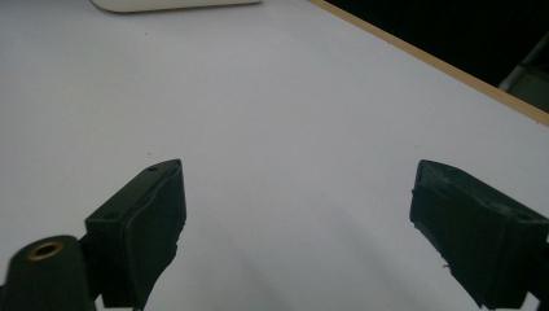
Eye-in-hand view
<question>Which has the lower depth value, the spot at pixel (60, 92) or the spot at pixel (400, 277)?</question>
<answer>The spot at pixel (400, 277)</answer>
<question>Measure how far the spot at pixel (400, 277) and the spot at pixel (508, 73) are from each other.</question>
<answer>1.62 meters</answer>
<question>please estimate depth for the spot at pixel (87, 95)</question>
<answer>0.22 meters</answer>
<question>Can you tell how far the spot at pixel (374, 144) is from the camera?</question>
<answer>0.23 meters</answer>
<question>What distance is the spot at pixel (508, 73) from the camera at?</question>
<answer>1.31 meters</answer>
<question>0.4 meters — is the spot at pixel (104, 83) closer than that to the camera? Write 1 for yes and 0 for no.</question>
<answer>1</answer>
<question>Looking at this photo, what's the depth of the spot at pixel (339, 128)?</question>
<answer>0.24 meters</answer>
